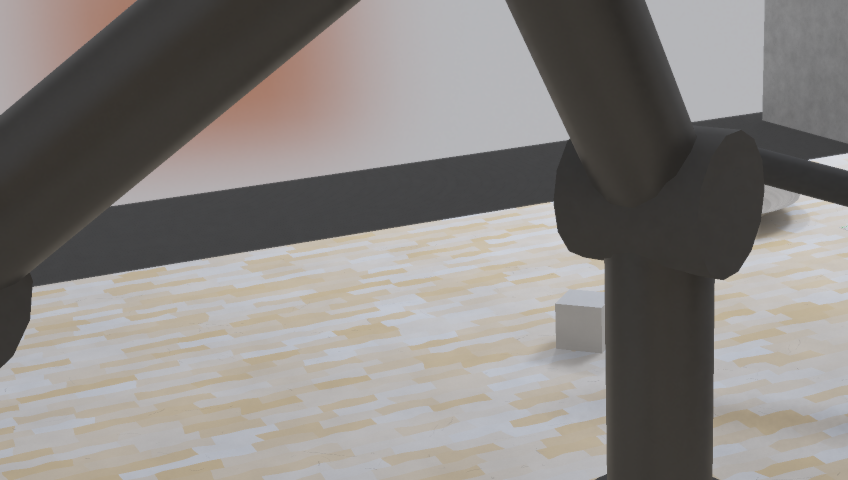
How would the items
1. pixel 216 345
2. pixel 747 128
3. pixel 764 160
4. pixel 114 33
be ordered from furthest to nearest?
pixel 747 128, pixel 216 345, pixel 764 160, pixel 114 33

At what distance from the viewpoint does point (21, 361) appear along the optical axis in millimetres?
949

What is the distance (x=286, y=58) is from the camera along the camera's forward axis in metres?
0.465

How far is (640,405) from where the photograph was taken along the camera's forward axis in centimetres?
59.2

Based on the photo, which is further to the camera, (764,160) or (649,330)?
(764,160)

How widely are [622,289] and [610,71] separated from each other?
4.48 inches

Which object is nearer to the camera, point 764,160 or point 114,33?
point 114,33

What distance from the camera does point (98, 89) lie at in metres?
0.448

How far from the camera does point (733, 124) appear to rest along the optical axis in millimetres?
6117

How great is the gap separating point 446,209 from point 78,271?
52.23 inches

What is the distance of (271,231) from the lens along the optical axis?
4.741 m

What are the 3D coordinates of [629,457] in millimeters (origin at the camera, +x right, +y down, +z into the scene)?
(91, 96, 602)

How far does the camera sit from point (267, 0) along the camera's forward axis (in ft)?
1.454

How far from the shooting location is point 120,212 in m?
5.106

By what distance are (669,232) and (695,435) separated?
0.100 m

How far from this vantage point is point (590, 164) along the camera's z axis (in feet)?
1.814

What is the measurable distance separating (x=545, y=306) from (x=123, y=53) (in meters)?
0.601

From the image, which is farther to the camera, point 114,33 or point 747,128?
point 747,128

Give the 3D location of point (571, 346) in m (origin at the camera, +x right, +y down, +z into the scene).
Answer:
(0.100, 0.072, 0.917)

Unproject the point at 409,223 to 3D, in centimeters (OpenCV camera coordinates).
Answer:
(-5.1, -5.8, 475.4)

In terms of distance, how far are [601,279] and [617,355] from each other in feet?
1.553

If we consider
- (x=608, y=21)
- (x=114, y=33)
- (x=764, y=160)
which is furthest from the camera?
(x=764, y=160)

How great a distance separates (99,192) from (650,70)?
21.0cm
